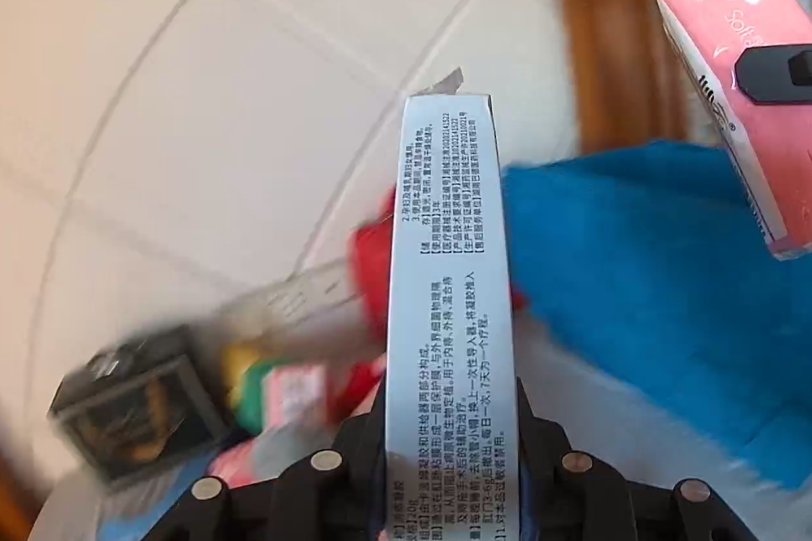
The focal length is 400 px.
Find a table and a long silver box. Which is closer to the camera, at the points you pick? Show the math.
Table: pixel (611, 429), depth ≈ 47.2 cm
Long silver box: pixel (449, 313), depth ≈ 10.3 cm
Depths: 10.3 < 47.2
Answer: long silver box
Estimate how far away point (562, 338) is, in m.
0.60
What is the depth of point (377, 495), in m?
0.08
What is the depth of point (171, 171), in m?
0.48
